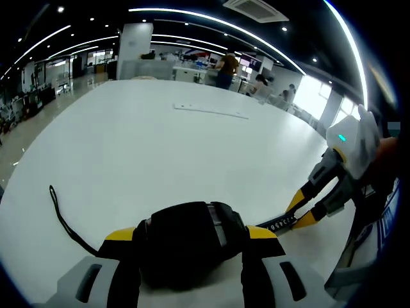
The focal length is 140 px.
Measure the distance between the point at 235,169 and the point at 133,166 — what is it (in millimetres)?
180

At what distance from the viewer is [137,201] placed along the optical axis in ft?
0.519

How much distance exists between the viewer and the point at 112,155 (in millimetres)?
205

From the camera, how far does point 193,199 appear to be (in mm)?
181

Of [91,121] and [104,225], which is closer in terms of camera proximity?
[104,225]

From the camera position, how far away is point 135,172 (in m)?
0.192

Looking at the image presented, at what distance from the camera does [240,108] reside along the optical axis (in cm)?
61.2

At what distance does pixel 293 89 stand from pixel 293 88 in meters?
0.059

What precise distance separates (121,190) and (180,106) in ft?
1.186

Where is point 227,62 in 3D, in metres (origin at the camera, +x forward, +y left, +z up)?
(2.117, -0.595, 1.983)

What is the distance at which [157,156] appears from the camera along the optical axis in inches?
9.02

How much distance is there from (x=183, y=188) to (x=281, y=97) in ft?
12.633

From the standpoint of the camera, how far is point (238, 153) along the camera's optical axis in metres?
0.294

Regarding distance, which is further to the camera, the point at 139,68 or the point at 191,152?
the point at 139,68

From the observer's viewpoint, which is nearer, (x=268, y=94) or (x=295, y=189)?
(x=295, y=189)

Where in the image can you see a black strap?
(74, 235)

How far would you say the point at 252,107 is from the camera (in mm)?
734

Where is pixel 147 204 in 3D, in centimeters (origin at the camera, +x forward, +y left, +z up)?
(15.9, 6.3, -5.2)
